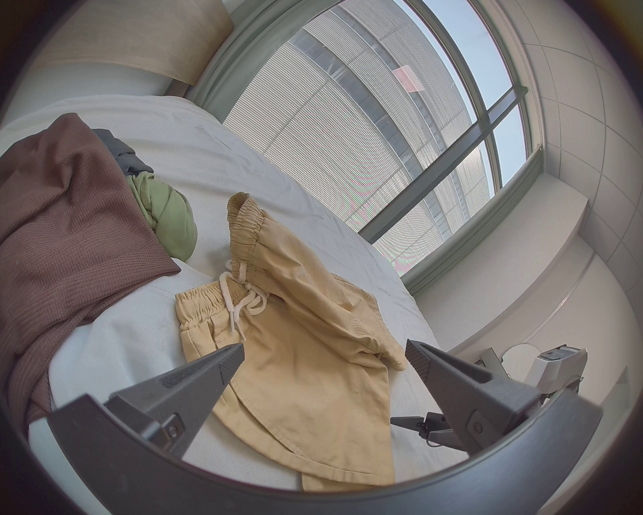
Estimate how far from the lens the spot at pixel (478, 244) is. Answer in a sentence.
From the lens, the spot at pixel (478, 244) is about 63.3 inches away.
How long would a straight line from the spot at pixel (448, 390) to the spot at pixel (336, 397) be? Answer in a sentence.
distance from the spot at pixel (448, 390) to the spot at pixel (336, 397) is roughly 7.8 inches
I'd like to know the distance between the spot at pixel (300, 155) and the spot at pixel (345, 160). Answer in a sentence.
The direct distance between the spot at pixel (300, 155) and the spot at pixel (345, 160) works out to 12.4 inches.
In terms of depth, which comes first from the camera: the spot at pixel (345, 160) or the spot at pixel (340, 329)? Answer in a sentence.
In this photo, of the spot at pixel (345, 160) and the spot at pixel (340, 329), the one closer to the camera is the spot at pixel (340, 329).
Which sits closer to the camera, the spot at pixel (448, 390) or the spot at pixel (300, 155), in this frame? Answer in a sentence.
In this photo, of the spot at pixel (448, 390) and the spot at pixel (300, 155), the one closer to the camera is the spot at pixel (448, 390).
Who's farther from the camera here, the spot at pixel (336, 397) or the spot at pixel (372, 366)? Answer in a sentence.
Of the spot at pixel (336, 397) and the spot at pixel (372, 366), the one with the larger depth is the spot at pixel (372, 366).
